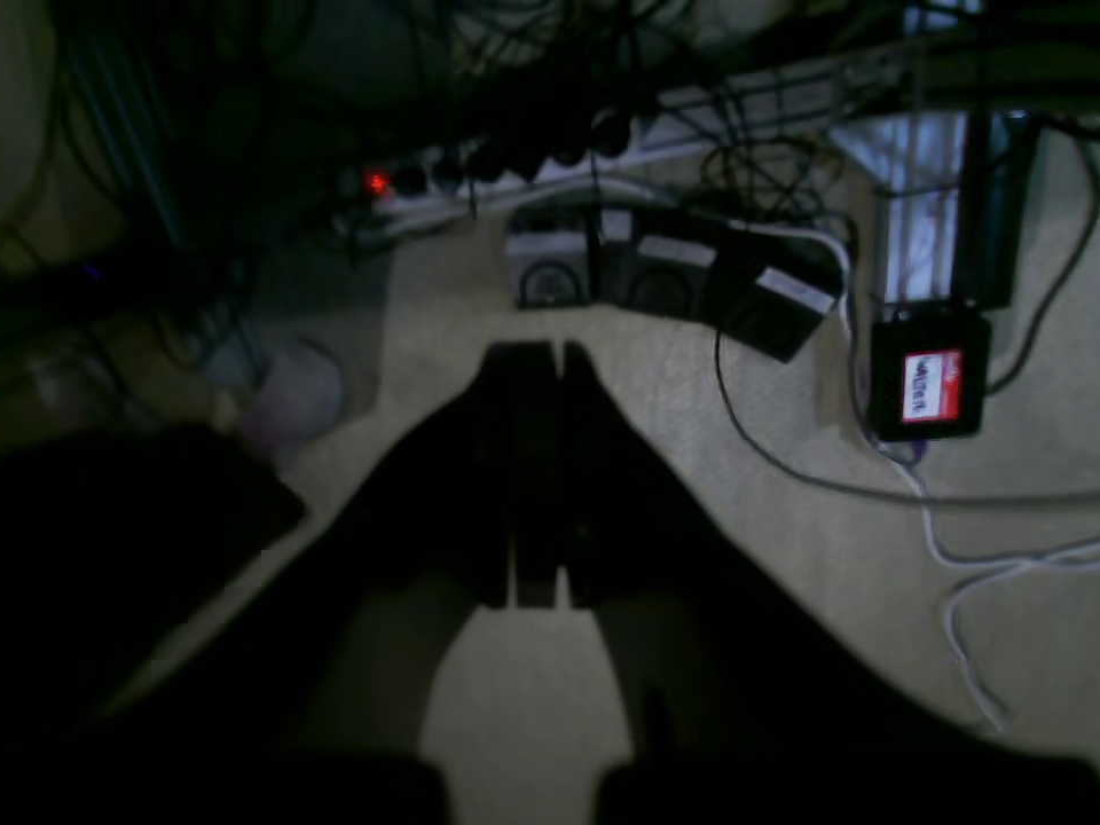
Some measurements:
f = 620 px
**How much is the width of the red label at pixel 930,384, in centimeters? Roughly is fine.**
5

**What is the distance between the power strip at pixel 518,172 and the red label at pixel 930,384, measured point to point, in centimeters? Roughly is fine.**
46

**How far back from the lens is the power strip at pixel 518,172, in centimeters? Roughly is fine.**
61

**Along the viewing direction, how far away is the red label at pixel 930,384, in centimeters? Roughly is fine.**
62

